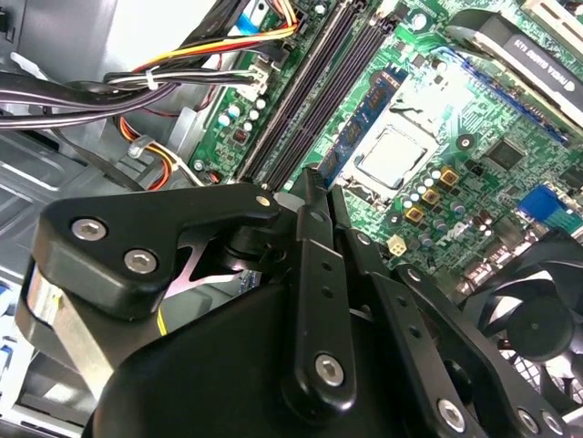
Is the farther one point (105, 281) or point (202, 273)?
point (202, 273)

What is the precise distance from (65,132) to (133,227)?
0.585ft

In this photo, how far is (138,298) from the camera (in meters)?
0.070

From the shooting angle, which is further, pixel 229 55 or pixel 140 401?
pixel 229 55

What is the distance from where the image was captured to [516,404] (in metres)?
0.083

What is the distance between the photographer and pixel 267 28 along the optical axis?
8.62 inches

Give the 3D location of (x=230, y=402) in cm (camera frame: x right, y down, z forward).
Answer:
(-1.0, 3.1, 6.0)

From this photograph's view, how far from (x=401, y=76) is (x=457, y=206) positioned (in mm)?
105

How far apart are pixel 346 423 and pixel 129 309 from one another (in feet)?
0.154

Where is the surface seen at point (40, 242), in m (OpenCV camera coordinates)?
(-0.050, 0.005, 0.071)

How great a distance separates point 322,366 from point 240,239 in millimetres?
55

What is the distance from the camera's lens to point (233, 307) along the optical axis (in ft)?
0.264

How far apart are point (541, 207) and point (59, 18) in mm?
354

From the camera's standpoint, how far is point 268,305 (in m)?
0.085

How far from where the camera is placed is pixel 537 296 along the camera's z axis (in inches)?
8.41

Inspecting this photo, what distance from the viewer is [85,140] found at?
22.1cm

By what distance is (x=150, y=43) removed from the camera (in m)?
0.244

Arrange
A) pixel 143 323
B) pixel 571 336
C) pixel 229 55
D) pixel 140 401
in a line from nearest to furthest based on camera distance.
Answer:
pixel 140 401, pixel 143 323, pixel 571 336, pixel 229 55

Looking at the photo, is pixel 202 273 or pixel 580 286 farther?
pixel 580 286

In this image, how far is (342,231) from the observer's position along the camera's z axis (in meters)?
0.135

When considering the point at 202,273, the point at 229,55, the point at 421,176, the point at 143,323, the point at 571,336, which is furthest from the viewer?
the point at 421,176

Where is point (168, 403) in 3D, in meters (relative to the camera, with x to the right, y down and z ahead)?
(-0.019, 0.029, 0.055)
